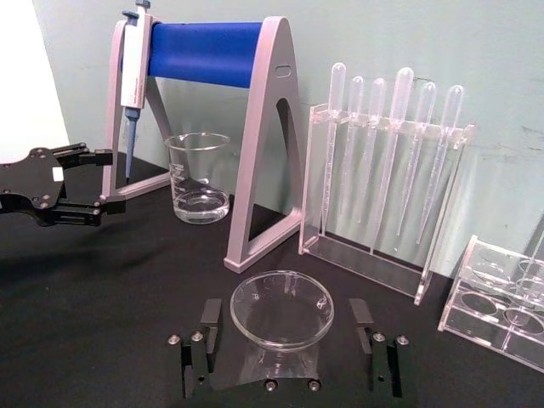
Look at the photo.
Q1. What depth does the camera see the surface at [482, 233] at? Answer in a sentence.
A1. The estimated depth of the surface at [482, 233] from the camera is 360mm.

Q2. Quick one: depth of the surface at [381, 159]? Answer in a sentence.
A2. The surface at [381, 159] is at a depth of 393mm.

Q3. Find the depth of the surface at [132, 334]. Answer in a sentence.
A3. Along the camera's viewing axis, the surface at [132, 334] is 308mm out.

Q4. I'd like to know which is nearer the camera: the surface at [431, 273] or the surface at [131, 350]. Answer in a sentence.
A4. Looking at the surface at [431, 273] and the surface at [131, 350], what sits nearer the lens is the surface at [131, 350].

